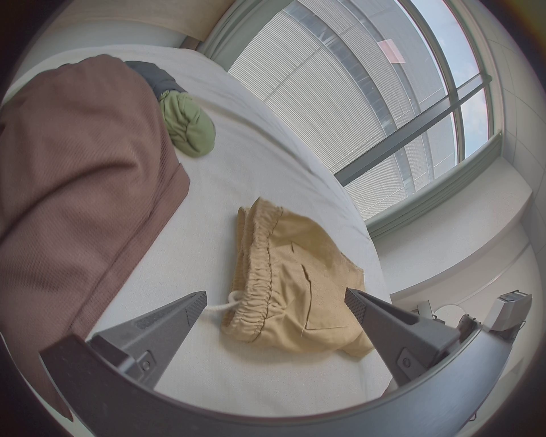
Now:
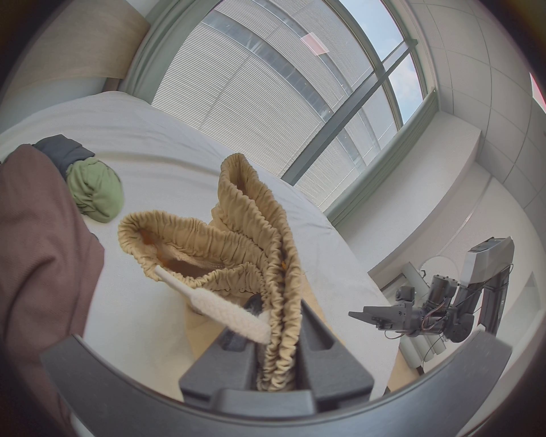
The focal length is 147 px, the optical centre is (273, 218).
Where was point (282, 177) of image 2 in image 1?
[334, 176]
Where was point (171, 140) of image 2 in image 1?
[248, 109]
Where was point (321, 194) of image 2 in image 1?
[365, 204]
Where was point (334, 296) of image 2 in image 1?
hidden
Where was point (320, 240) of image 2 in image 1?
[359, 246]
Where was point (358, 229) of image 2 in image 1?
[389, 250]
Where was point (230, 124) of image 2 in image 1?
[296, 112]
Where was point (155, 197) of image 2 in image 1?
[239, 151]
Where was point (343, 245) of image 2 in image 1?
[374, 260]
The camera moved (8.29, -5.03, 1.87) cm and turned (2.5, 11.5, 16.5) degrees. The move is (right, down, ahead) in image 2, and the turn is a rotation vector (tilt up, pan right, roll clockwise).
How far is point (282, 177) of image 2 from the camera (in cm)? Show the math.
Same point in image 1: (334, 176)
Lens distortion: small
Corrected for the turn = (334, 176) rotated by (-2.5, -11.5, -16.5) degrees = (289, 174)
Parallax in x = 289 - 282 = 7 px, too small to triangulate
Depth by eye ≈ 150.0 cm
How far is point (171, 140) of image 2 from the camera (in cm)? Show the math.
Same point in image 1: (248, 109)
Lens distortion: too large to triangulate
Depth by eye ≈ 45.9 cm
